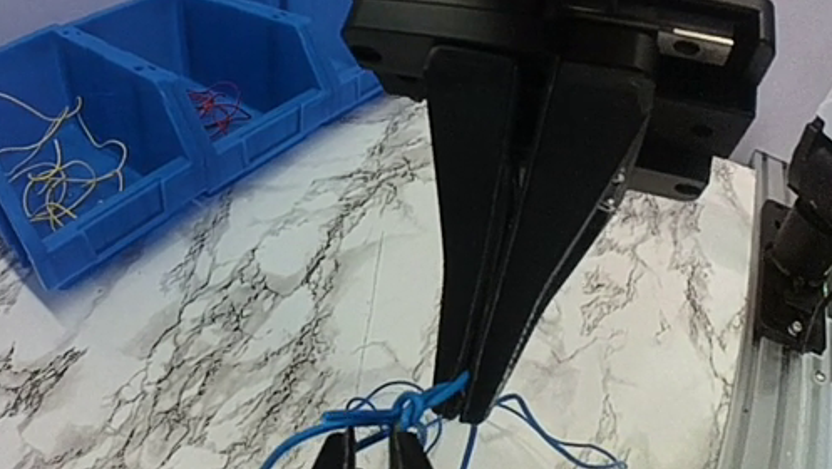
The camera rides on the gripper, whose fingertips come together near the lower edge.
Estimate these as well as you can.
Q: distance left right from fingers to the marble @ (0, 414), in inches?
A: 9.2 in to the left
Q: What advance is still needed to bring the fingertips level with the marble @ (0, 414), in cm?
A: 12.6 cm
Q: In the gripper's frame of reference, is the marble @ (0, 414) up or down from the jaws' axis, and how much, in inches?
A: 6.9 in down
